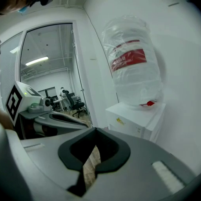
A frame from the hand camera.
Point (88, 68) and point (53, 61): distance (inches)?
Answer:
144.3
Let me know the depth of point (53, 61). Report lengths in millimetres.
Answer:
2489
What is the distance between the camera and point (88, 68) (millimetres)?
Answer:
751
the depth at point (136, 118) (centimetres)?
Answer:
22.4
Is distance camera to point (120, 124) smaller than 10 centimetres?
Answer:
No
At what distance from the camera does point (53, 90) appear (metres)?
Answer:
3.395
